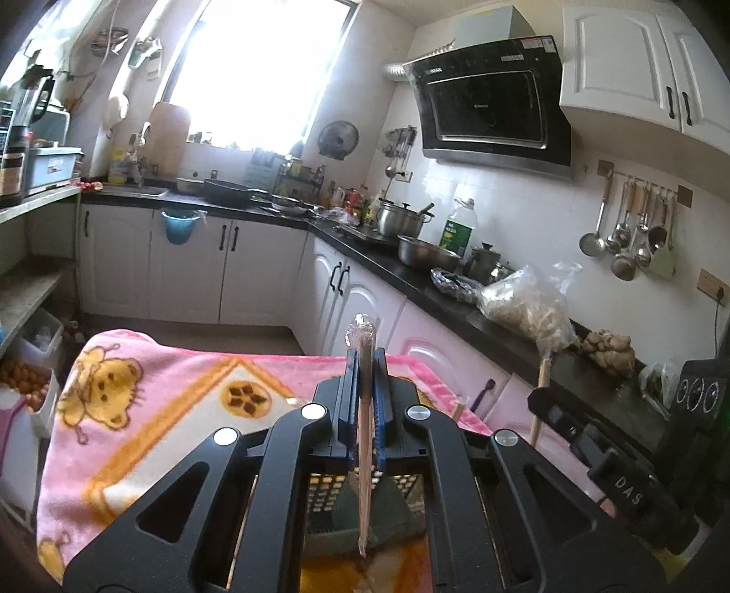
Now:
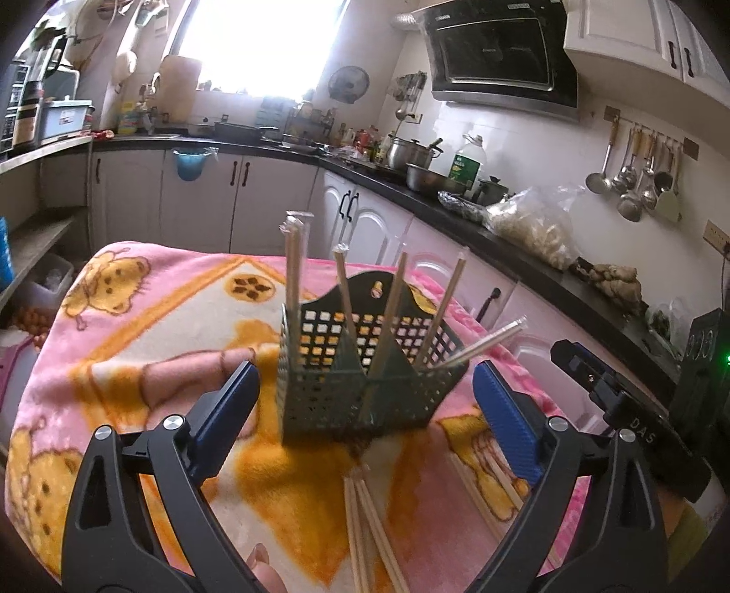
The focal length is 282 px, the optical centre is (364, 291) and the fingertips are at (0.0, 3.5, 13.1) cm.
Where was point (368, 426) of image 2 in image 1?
[371, 541]
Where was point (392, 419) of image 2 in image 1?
[392, 533]
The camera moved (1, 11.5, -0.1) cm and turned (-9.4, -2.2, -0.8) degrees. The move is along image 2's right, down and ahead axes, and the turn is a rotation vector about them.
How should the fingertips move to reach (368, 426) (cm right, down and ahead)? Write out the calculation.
Same point in image 1: (371, 541)
Lens distortion: too large to triangulate
Depth by eye ~ 27.5 cm
Right of the camera ~ 0.4 cm
Down from the camera ~ 14.4 cm
From the fingertips = (right, down, depth) - fingertips = (0.4, 14.4, 27.5) - (0.0, 3.5, 13.1) = (0.4, 10.9, 14.4) cm
Between the fingers? no
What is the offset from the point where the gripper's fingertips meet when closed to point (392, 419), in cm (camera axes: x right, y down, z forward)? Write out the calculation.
Same point in image 1: (392, 533)
Lens distortion: too large to triangulate
Depth by eye ~ 28.0 cm
Right of the camera ~ 3.0 cm
Down from the camera ~ 13.8 cm
From the fingertips = (right, down, depth) - fingertips = (3.0, 13.8, 28.0) - (0.0, 3.5, 13.1) = (3.0, 10.3, 14.9) cm
Between the fingers? no
